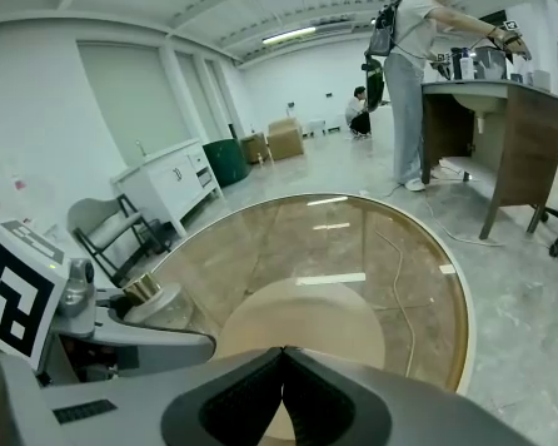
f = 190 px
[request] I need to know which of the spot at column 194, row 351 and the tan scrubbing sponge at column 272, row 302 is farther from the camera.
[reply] I can't spot any tan scrubbing sponge.
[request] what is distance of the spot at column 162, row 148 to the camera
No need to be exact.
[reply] 238 cm from the camera.
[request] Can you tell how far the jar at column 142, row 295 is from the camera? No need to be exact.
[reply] It's about 15 cm away.
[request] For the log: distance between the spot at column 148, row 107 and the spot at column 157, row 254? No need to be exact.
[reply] Around 207 cm, point to point.
